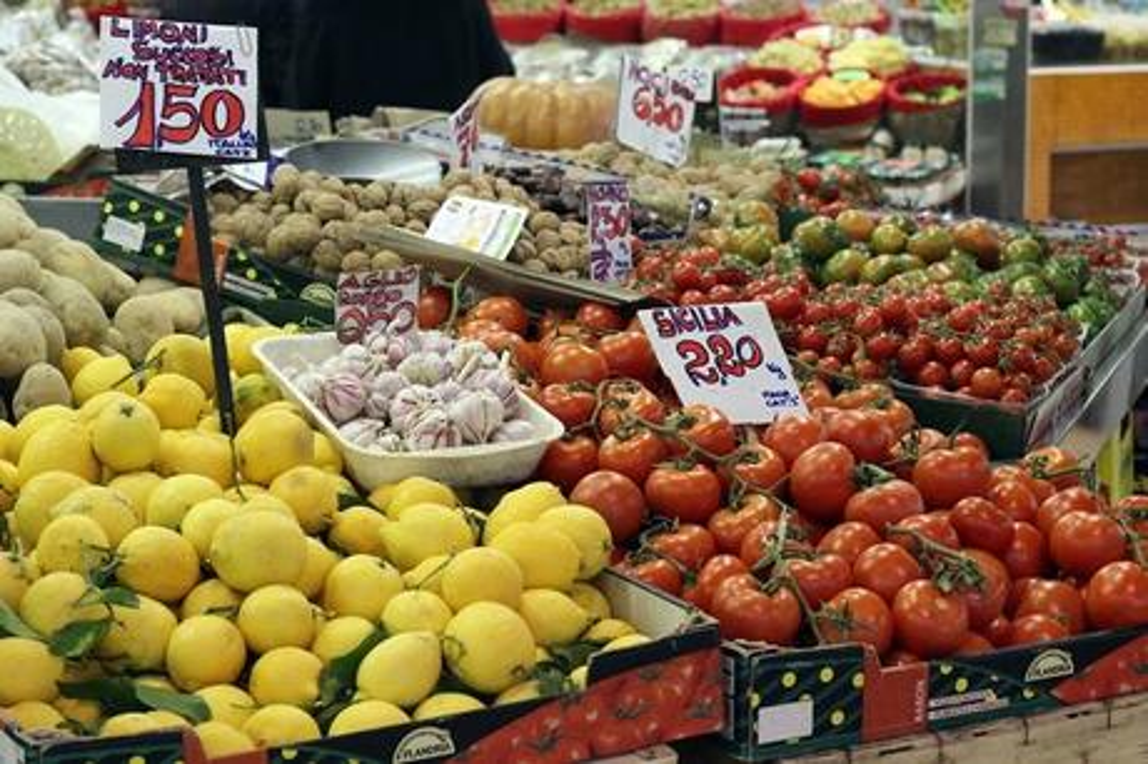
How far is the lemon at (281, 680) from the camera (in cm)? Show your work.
Edges: (249, 677), (319, 677)
Actual span ≈ 8.3 cm
Span in the image = 319 - 249 = 70 px
Focal length ≈ 1940 px
Depth = focal length · actual span / span in the image = 1940 · 8.3 / 70 = 230.0 cm
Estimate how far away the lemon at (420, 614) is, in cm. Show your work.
Edges: (381, 613), (452, 615)
Actual span ≈ 8.6 cm
Span in the image = √((452 - 381)² + (615 - 613)²) = 71 px
Depth = focal length · actual span / span in the image = 1940 · 8.6 / 71 = 235.0 cm
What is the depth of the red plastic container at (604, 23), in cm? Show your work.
Edges: (565, 24), (642, 23)
Actual span ≈ 38.2 cm
Span in the image = √((642 - 565)² + (24 - 23)²) = 77 px
Depth = focal length · actual span / span in the image = 1940 · 38.2 / 77 = 962.4 cm
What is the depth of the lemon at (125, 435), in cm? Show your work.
Edges: (126, 397), (125, 473)
Actual span ≈ 10.4 cm
Span in the image = √((126 - 125)² + (473 - 397)²) = 76 px
Depth = focal length · actual span / span in the image = 1940 · 10.4 / 76 = 265.5 cm
